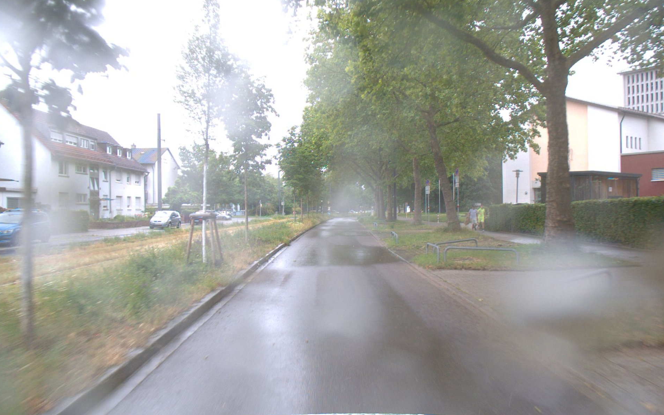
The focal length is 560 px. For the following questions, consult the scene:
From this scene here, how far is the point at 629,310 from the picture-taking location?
7.02m

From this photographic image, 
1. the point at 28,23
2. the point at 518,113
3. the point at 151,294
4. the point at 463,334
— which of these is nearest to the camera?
the point at 28,23

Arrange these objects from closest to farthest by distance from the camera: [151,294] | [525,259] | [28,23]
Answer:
[28,23] → [151,294] → [525,259]

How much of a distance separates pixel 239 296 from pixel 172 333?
3.40m

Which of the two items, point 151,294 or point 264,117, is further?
point 264,117

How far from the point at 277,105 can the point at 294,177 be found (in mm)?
20287

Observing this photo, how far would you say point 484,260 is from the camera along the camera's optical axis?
14.5 m

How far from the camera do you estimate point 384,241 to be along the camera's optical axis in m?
26.8

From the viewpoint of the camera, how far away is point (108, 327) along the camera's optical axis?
670 cm

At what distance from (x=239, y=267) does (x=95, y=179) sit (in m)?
49.7

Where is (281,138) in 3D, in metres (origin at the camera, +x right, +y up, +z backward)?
(-3.65, 4.79, -40.99)

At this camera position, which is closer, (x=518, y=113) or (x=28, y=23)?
(x=28, y=23)

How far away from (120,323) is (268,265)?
8185 mm

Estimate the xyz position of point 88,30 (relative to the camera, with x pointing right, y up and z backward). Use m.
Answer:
(-2.40, 1.66, -5.58)

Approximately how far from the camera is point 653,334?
20.0ft

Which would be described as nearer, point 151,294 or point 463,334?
point 463,334

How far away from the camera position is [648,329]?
6.38 m

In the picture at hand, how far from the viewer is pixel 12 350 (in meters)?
5.36

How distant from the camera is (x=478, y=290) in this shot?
34.3 ft

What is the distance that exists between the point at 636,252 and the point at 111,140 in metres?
65.0

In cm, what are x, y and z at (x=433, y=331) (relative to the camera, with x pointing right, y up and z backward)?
(128, -148, -709)

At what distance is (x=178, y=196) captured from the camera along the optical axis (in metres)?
74.2

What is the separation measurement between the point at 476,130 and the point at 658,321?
25.3 metres
